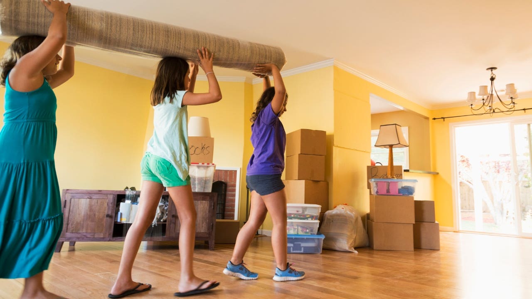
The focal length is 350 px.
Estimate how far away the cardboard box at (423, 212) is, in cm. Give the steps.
Edges: (425, 200), (425, 222)
True size ≈ 23.3 cm
Size in pixels = 222 − 200 = 22 px
Distance from the camera = focal length × true size ÷ size in pixels = 350 × 23.3 ÷ 22 = 370.7 cm
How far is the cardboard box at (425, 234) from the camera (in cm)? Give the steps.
Edges: (426, 222), (426, 249)
True size ≈ 28.6 cm
Size in pixels = 249 − 222 = 27 px
Distance from the camera = focal length × true size ÷ size in pixels = 350 × 28.6 ÷ 27 = 370.7 cm
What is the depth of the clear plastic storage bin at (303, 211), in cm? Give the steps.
Edges: (286, 211), (320, 212)
True size ≈ 31.2 cm
Size in pixels = √((320 − 286)² + (212 − 211)²) = 34 px
Distance from the camera = focal length × true size ÷ size in pixels = 350 × 31.2 ÷ 34 = 321.2 cm
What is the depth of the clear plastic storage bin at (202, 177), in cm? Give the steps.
Edges: (201, 163), (201, 192)
True size ≈ 26.7 cm
Size in pixels = 192 − 163 = 29 px
Distance from the camera = focal length × true size ÷ size in pixels = 350 × 26.7 ÷ 29 = 322.2 cm
